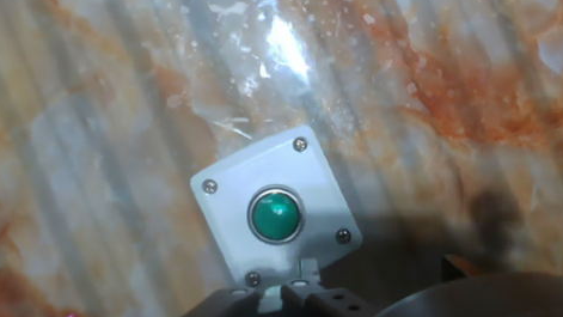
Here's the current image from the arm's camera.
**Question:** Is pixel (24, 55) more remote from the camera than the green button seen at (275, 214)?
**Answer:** Yes

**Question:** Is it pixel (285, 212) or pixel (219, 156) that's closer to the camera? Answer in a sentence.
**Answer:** When pixel (285, 212) and pixel (219, 156) are compared by distance to the camera, the closer is pixel (285, 212).

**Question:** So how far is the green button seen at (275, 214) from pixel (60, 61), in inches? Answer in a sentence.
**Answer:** Pixel (60, 61) lies at a distance from the green button seen at (275, 214) of about 7.3 inches.

